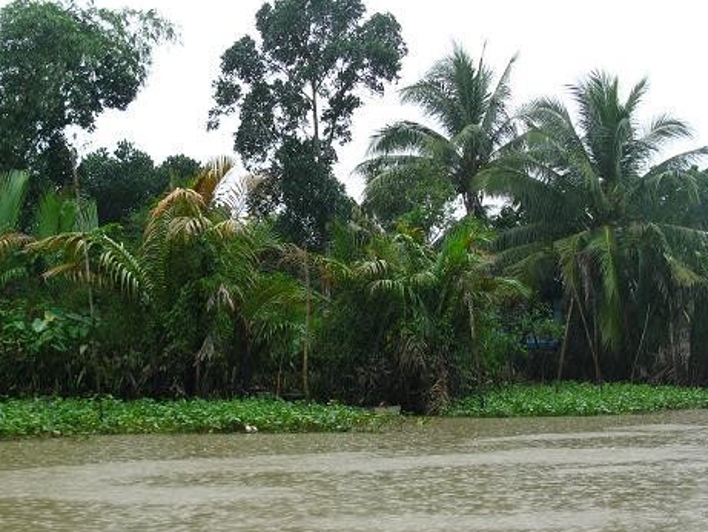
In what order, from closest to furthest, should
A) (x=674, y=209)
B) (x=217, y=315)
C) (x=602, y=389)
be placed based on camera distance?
1. (x=217, y=315)
2. (x=602, y=389)
3. (x=674, y=209)

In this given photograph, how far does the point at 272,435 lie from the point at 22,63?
11.2 m

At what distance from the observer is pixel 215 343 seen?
13.4 meters

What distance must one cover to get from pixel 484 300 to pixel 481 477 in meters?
7.49

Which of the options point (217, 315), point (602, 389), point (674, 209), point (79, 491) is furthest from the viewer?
point (674, 209)

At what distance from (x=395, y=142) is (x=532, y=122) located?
314cm

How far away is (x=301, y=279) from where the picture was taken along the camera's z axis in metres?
15.6

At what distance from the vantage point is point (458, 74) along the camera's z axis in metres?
24.1

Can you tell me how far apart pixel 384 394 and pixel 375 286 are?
1706 mm

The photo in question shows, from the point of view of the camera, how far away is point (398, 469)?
8297mm

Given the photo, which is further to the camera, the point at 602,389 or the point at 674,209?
the point at 674,209

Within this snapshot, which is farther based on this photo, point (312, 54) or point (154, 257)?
point (312, 54)

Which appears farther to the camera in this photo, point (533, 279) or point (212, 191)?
point (533, 279)

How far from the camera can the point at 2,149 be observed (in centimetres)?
1907

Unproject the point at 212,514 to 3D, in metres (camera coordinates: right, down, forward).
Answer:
(-0.85, 1.49, 6.07)

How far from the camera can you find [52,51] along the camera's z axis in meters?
19.1

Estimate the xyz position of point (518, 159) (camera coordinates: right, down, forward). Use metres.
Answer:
(3.44, -2.24, 21.68)

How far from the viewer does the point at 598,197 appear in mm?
22035

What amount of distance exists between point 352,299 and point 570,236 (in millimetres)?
8611

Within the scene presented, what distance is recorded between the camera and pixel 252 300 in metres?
13.5

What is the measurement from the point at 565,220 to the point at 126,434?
14.0 meters

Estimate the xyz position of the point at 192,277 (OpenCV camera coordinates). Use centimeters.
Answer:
(-213, 15, 1334)

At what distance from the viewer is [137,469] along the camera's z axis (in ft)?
26.2
